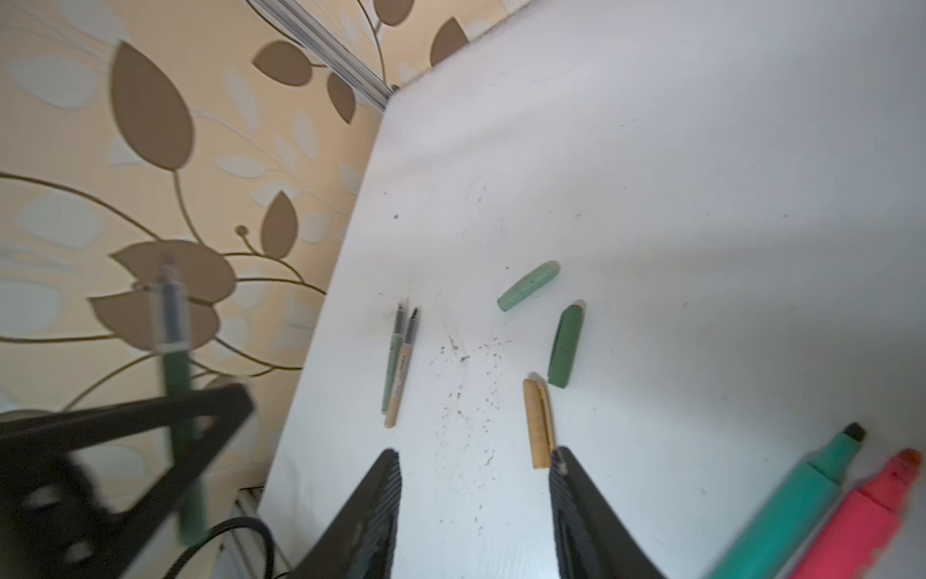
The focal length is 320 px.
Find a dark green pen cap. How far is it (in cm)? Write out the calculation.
Pixel: (574, 314)
Endpoints: (555, 385), (574, 304)
Size in pixels = √((574 − 555)² + (385 − 304)²) = 83 px
Actual size ≈ 5.9 cm
Distance = focal length × actual size / size in pixels = 320 × 5.9 / 83 = 22.7 cm
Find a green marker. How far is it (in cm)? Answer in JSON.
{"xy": [805, 497], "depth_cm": 14.9}
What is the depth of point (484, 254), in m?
0.337
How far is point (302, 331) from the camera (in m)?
0.589
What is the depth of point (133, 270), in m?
0.428
